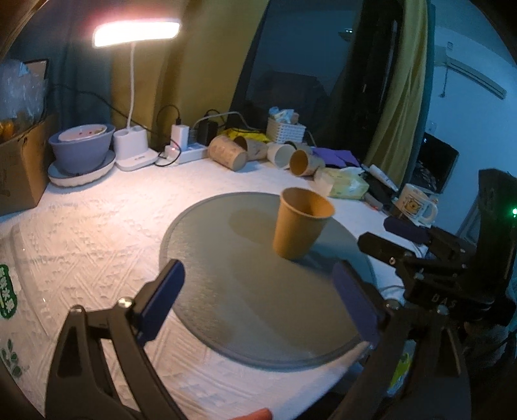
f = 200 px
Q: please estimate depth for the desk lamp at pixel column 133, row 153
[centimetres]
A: Around 38.4 centimetres.
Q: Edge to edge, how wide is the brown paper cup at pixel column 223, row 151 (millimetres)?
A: Around 60 millimetres.
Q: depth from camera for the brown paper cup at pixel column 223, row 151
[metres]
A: Around 0.443 metres.
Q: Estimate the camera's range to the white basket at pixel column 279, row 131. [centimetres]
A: Around 56.1 centimetres.
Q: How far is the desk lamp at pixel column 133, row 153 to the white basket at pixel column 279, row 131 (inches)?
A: Around 16.1 inches.
